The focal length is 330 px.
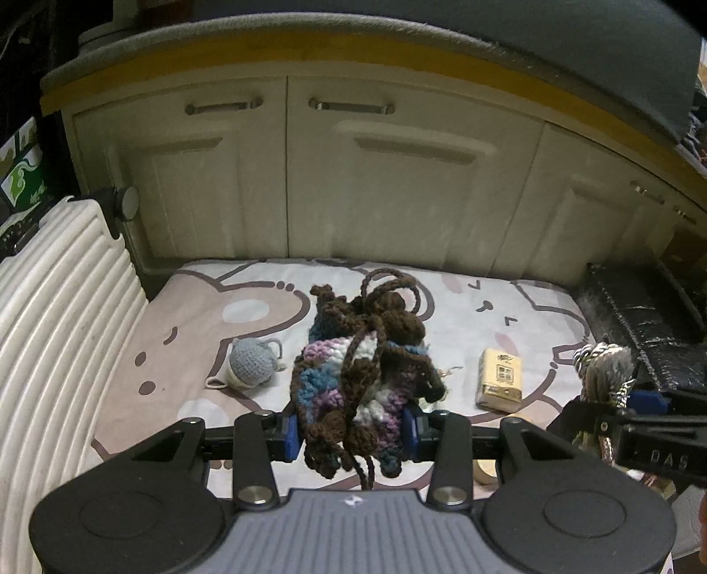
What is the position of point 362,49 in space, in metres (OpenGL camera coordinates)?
(0.012, 0.300, -0.269)

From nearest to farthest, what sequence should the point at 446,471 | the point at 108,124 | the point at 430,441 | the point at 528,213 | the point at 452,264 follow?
the point at 446,471
the point at 430,441
the point at 108,124
the point at 528,213
the point at 452,264

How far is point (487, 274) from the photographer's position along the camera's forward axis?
550mm

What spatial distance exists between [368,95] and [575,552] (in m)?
0.44

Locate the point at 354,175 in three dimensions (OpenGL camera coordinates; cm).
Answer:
(0.3, 20.2, -42.3)

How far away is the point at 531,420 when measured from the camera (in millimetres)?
351

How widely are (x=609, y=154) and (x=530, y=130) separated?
162 mm

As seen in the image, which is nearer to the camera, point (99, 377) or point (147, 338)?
point (99, 377)

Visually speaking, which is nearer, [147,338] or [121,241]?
[121,241]

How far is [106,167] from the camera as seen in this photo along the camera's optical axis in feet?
1.21

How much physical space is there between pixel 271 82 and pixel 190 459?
41.4 centimetres

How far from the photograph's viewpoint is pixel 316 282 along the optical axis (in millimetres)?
483

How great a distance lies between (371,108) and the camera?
0.35 meters

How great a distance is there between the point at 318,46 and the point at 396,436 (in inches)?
14.94

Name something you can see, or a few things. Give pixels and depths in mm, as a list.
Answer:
- patterned sheet (185, 309): 435 mm
- small yellow pack (499, 379): 359 mm

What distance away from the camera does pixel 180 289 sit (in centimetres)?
46.1

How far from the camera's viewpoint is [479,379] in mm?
380

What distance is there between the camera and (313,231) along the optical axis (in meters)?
0.49
